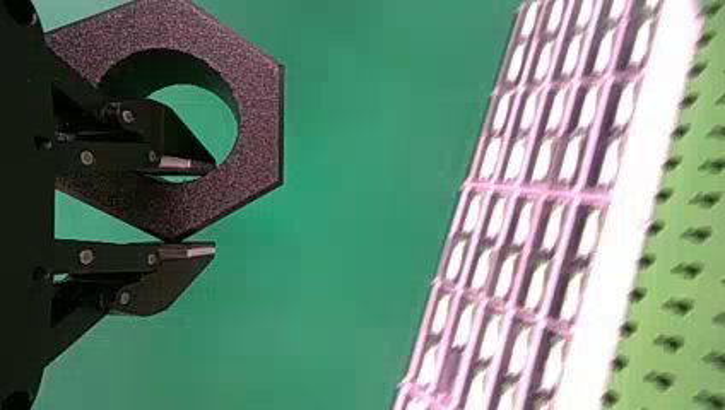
Am I right that the point at column 382, row 277 is closer to the camera than the point at column 549, row 267, or not? True or false? -> false
I'd like the distance from the camera to the point at column 616, row 74. -> 0.478 m
Looking at this photo, what's the depth of the point at column 520, row 222? -> 0.512 m
